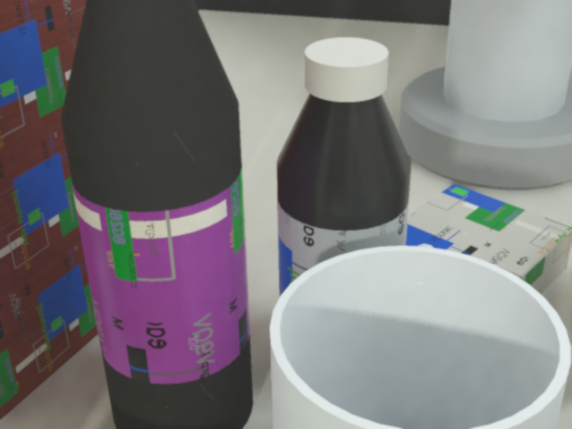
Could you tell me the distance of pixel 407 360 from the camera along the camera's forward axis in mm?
310

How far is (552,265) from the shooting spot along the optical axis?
409 mm

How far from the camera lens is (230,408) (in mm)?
323

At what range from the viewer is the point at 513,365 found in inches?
11.03

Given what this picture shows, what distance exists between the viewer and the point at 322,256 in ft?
1.014

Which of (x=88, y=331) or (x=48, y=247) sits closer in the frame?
(x=48, y=247)

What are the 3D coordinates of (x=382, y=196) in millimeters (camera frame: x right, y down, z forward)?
(35, -7, 297)

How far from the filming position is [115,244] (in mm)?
272

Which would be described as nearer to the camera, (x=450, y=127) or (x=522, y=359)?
(x=522, y=359)

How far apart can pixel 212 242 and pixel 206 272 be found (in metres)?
0.011

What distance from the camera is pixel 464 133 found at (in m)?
0.491

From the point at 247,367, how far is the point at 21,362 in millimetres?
98

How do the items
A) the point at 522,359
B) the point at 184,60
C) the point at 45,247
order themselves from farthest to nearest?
1. the point at 45,247
2. the point at 522,359
3. the point at 184,60

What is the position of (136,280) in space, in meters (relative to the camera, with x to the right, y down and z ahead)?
(-0.051, 0.022, 0.278)

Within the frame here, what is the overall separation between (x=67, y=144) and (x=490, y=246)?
222 mm

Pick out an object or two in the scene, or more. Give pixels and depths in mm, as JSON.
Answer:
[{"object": "mug", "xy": [416, 345], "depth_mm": 306}]

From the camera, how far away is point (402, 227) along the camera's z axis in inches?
12.43

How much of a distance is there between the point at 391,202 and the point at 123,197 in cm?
10.0
